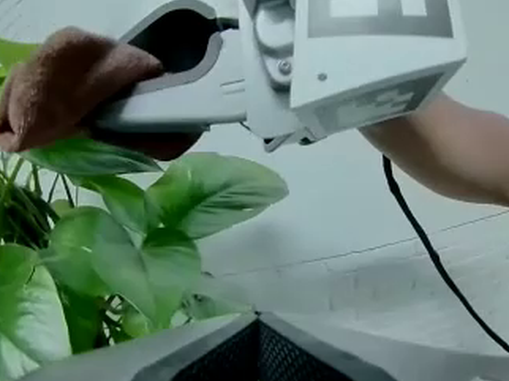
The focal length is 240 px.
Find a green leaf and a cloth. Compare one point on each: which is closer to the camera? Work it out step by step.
Green leaf: at (203, 195), depth ≈ 30.9 cm
Cloth: at (48, 100), depth ≈ 10.3 cm
Comparison: 10.3 < 30.9
Closer: cloth
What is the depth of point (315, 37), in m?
0.090
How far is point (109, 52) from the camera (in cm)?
11.5
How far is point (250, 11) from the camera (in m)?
0.114
